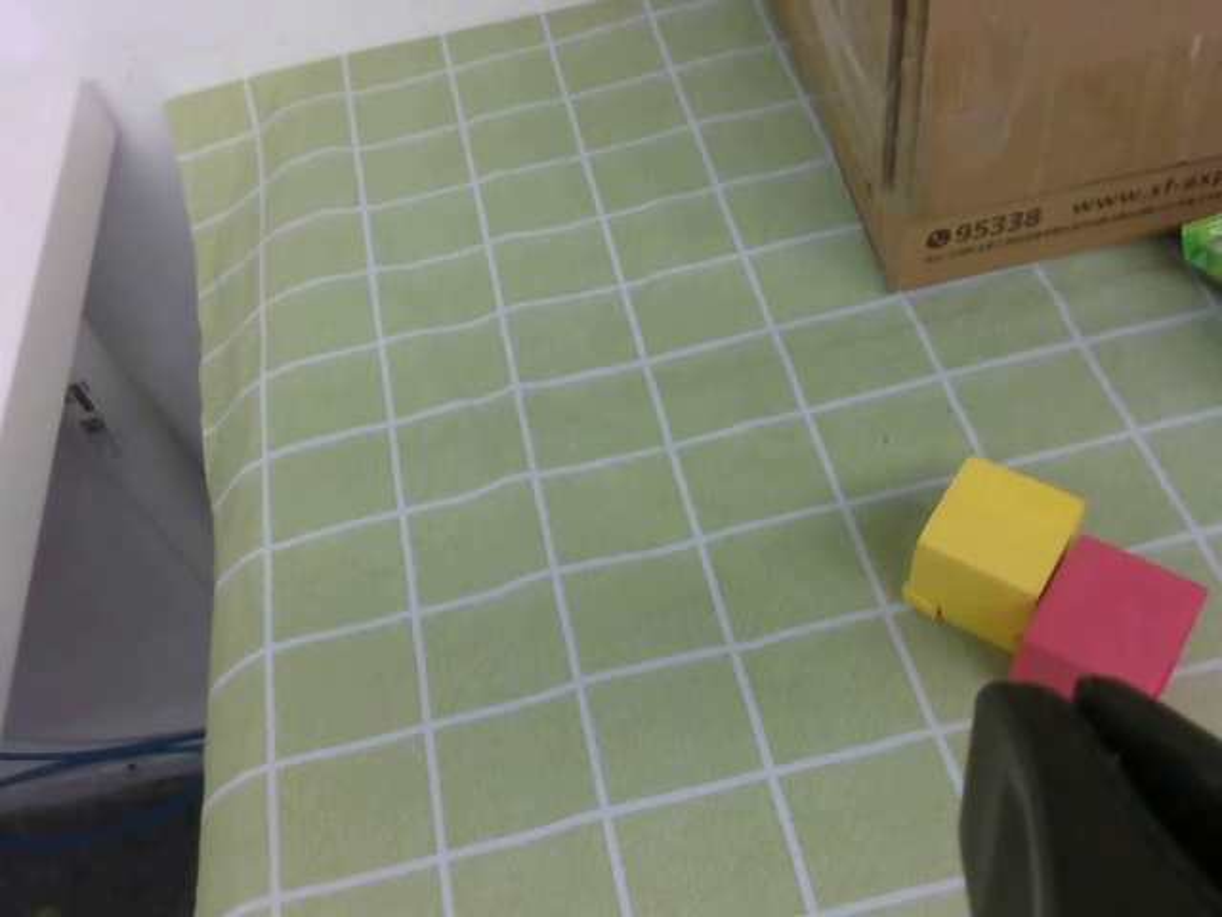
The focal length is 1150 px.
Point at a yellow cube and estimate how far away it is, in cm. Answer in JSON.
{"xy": [999, 533], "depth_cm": 32.6}
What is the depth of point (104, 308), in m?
0.67
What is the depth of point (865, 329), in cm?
42.5
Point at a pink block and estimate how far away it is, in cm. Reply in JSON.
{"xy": [1117, 616], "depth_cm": 30.7}
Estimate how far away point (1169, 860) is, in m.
0.08
